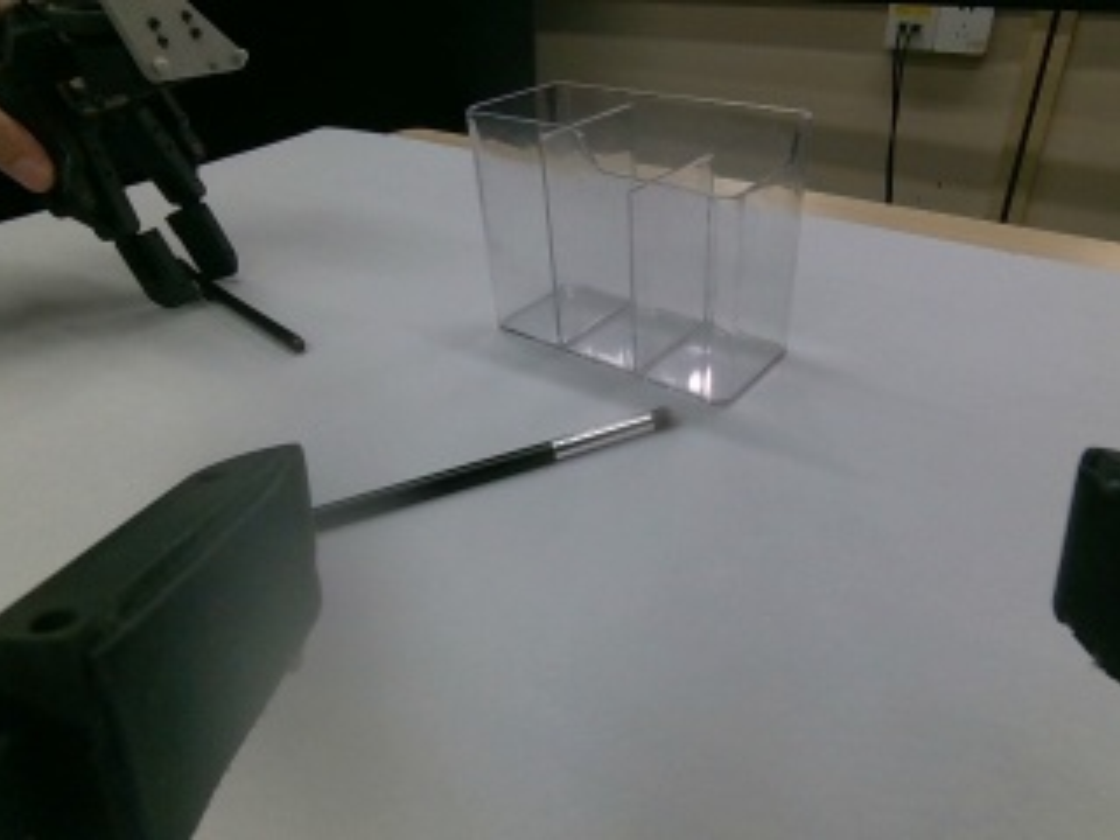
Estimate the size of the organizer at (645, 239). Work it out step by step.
Actual size ≈ 13.2 cm
Edges: (486, 226), (796, 260)
Size in pixels = √((796 - 486)² + (260 - 226)²) = 312 px
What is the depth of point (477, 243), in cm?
45.3
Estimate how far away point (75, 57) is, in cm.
32.9
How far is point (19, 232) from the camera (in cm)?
50.0
